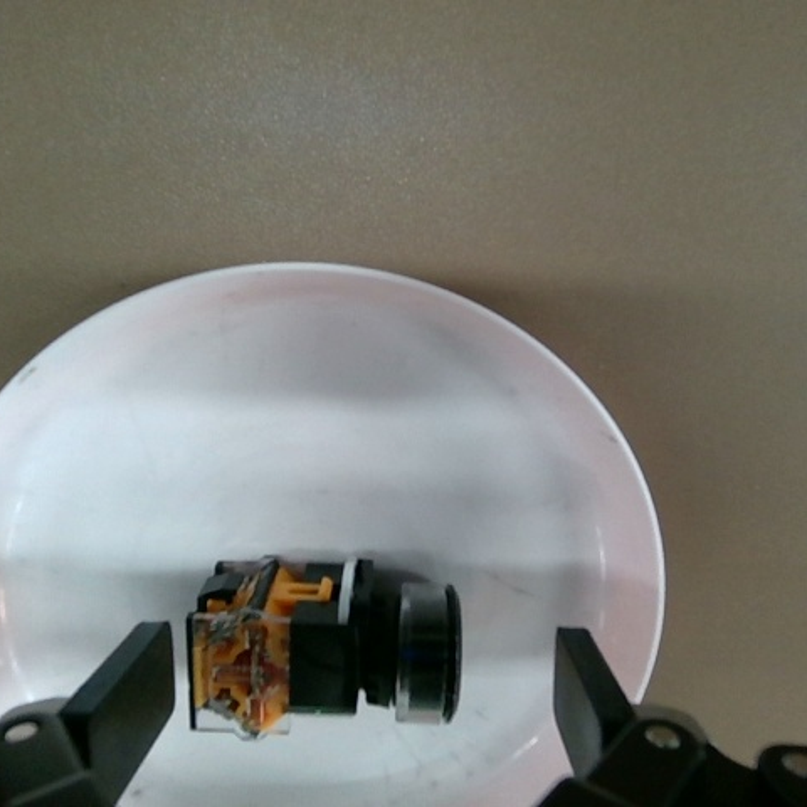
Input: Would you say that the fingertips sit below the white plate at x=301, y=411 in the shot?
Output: Yes.
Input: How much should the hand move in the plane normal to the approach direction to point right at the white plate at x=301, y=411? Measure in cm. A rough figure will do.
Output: 2 centimetres left; 6 centimetres up.
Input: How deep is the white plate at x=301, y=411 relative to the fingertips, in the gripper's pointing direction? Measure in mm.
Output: 12 millimetres.
